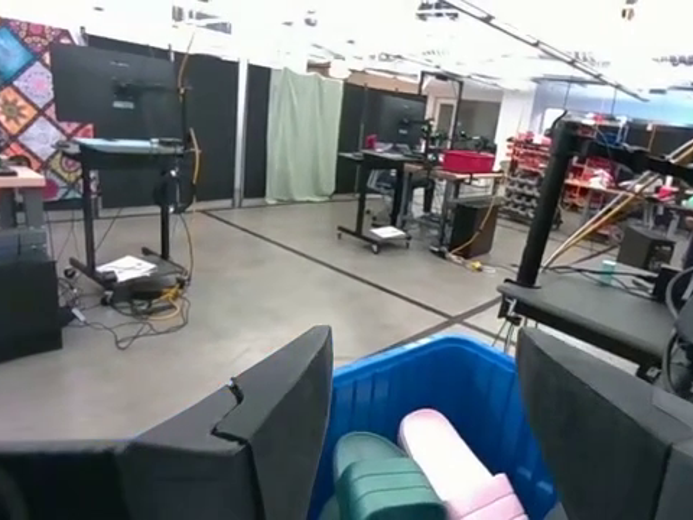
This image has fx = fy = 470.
Query: What is the direct line distance between the spot at pixel (x=266, y=373) and the spot at pixel (x=166, y=161) in inches? Roughly is fine. Format: JSON
Result: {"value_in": 143}
Query: Estimate depth: the spot at pixel (x=166, y=308). Measure in inches. Roughly is fine. Format: JSON
Result: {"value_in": 138}
Query: I want to know how far the spot at pixel (x=91, y=306) is from the spot at pixel (x=166, y=308). Measure in inches. Roughly is fine. Format: JSON
Result: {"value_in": 19}
Query: I want to know how far the spot at pixel (x=461, y=360) is from the spot at pixel (x=324, y=460). Measure in inches. Roughly is fine. Format: JSON
Result: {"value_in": 10}
Query: Determine whether the spot at pixel (x=461, y=360) is positioned farther from the camera than the spot at pixel (x=91, y=306). Format: JSON
Result: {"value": false}
Query: What's the z-distance of the spot at pixel (x=583, y=483) from the camera in inches? Roughly is fine. Format: JSON
Result: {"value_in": 3}
Query: Which is further into the scene, the spot at pixel (x=266, y=373) or the spot at pixel (x=324, y=460)? Format: JSON
Result: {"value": "spot at pixel (x=324, y=460)"}
Query: Please verify whether the lens is less than 60 inches from the spot at pixel (x=166, y=161). Format: JSON
Result: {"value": false}
